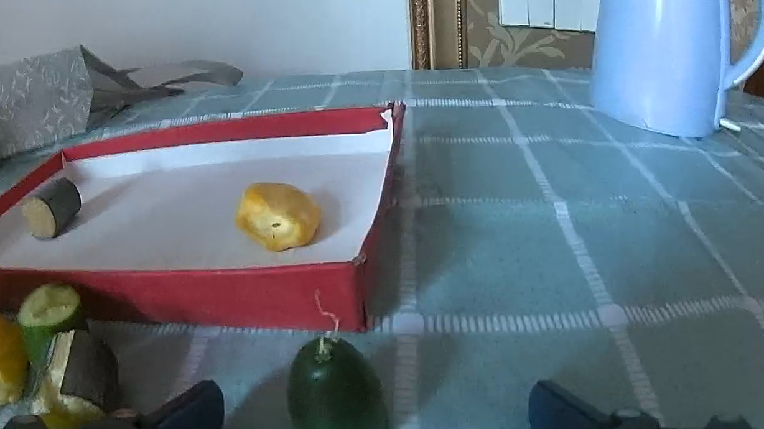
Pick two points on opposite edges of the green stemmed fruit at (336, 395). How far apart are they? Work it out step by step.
Real span ≈ 3.0 cm
Edges: (287, 407), (381, 385)
Apparent span = √((381 - 287)² + (407 - 385)²) = 97 px
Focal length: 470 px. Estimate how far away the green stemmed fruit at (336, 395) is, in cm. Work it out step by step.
Distance from the camera = focal length × real span / apparent span = 470 × 3.0 / 97 = 14.5 cm
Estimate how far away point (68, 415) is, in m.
0.13
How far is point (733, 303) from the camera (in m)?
0.18
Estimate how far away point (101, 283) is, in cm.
18.2
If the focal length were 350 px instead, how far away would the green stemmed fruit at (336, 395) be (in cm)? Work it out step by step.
Distance from the camera = focal length × real span / apparent span = 350 × 3.0 / 97 = 10.8 cm
